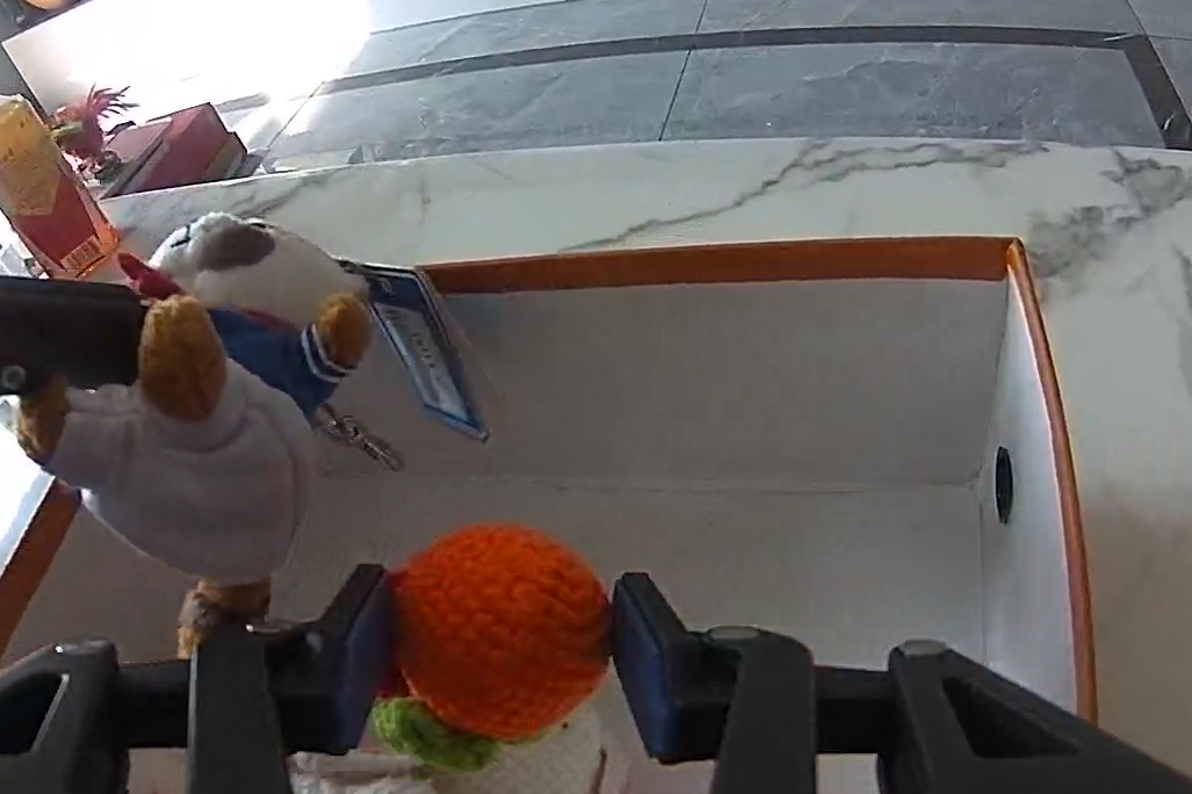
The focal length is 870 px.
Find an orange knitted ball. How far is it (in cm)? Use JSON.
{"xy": [498, 637], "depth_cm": 12.3}
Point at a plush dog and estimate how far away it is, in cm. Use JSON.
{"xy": [208, 405], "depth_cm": 15.2}
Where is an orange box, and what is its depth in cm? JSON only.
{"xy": [753, 266], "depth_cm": 23.6}
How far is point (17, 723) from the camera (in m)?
0.071
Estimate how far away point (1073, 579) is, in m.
0.145
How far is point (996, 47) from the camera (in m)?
1.139
